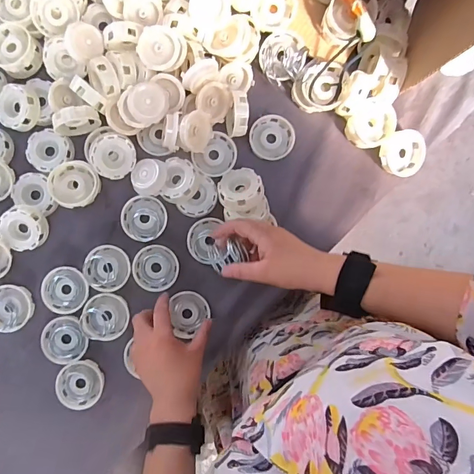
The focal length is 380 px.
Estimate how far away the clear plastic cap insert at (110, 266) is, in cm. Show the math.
Endpoints: (82, 269), (131, 269)
Real size ≈ 6.6 cm
Size in pixels = 131 − 82 = 49 px
Depth = focal length × real size ÷ size in pixels = 380 × 6.6 ÷ 49 = 51.2 cm
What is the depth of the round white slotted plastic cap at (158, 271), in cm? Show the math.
Endpoints: (155, 244), (155, 293)
Real size ≈ 6.7 cm
Size in pixels = 293 − 244 = 49 px
Depth = focal length × real size ÷ size in pixels = 380 × 6.7 ÷ 49 = 52.0 cm
